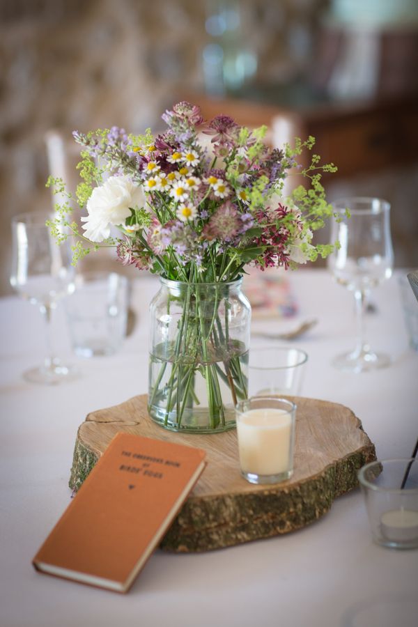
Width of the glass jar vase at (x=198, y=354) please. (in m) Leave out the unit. 0.093
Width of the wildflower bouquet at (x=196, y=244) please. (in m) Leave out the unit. 0.245
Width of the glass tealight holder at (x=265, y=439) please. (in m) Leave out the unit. 0.050
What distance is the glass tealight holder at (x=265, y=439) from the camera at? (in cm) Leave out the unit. 102.3
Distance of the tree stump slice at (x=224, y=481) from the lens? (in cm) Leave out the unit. 104.5
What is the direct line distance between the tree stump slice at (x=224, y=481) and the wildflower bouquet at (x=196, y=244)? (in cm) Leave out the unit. 21.3
